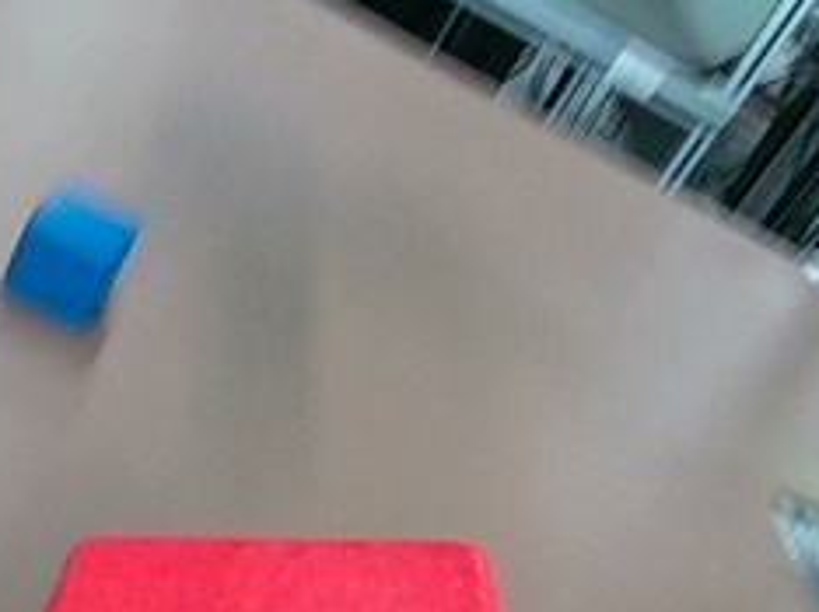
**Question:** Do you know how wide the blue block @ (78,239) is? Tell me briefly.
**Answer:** About 54 millimeters.

